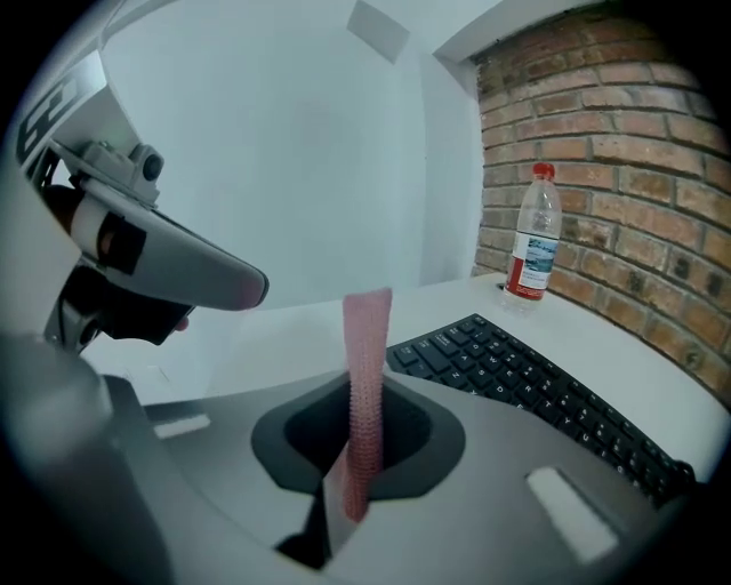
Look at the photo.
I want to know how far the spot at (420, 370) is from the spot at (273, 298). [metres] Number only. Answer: 0.431
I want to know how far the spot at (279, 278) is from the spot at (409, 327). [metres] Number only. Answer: 0.369
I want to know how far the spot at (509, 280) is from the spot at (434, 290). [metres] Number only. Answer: 0.134
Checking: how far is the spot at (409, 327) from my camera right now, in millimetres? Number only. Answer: 214
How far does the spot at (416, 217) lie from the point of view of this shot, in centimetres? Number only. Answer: 44.7
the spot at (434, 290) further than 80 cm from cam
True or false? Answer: false
